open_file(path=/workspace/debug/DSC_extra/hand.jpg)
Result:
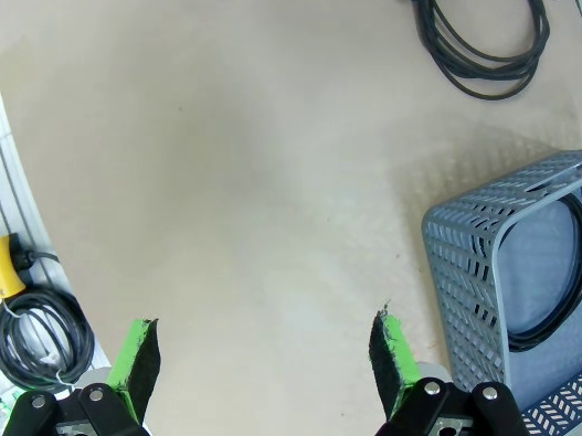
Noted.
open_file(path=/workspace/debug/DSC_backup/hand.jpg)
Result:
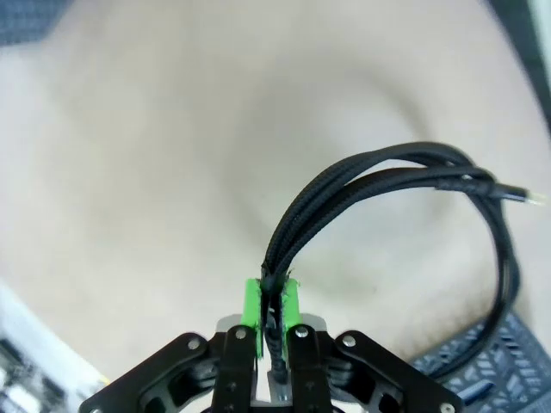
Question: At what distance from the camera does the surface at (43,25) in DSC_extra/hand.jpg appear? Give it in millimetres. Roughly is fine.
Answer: 273 mm

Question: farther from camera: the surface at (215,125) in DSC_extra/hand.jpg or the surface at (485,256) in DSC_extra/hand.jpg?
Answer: the surface at (215,125) in DSC_extra/hand.jpg

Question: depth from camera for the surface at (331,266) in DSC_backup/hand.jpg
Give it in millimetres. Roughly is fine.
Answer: 249 mm

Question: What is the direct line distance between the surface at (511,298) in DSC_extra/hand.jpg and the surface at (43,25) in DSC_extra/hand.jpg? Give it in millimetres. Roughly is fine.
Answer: 510 mm

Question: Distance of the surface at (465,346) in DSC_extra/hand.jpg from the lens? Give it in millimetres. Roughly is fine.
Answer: 298 mm

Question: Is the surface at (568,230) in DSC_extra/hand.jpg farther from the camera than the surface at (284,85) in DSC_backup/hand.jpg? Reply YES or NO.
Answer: YES

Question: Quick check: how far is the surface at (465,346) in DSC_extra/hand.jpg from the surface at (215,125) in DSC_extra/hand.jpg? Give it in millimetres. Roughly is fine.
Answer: 272 mm

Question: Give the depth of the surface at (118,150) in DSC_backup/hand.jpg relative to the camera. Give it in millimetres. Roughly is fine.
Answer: 217 mm

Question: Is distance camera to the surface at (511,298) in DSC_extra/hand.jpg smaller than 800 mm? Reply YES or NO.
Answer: YES

